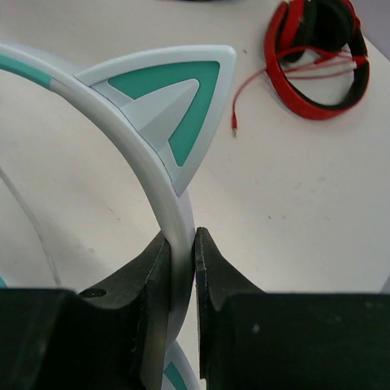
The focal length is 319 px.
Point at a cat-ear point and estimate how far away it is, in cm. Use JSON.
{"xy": [174, 97], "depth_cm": 10.3}
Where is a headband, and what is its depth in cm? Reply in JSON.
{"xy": [145, 155], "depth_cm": 10.8}
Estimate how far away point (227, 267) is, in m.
0.098
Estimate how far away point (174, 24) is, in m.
0.484
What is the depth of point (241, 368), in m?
0.031
